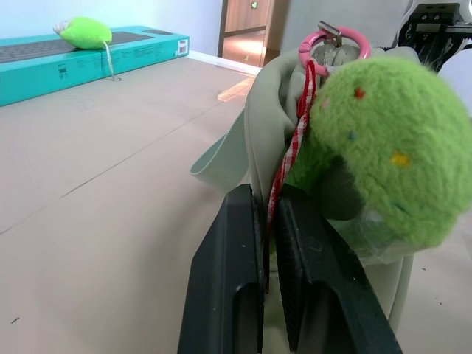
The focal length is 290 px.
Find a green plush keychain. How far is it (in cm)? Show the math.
Location: (384, 161)
Opposite edges: (322, 87), (453, 224)
Span in pixels = √((453 − 322)² + (224 − 87)²) = 190 px
Real span ≈ 4.6 cm
Distance from the camera = focal length × real span ÷ span in pixels = 290 × 4.6 ÷ 190 = 7.0 cm
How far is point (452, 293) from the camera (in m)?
0.228
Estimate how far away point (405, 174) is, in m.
0.063
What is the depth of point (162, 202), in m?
0.271
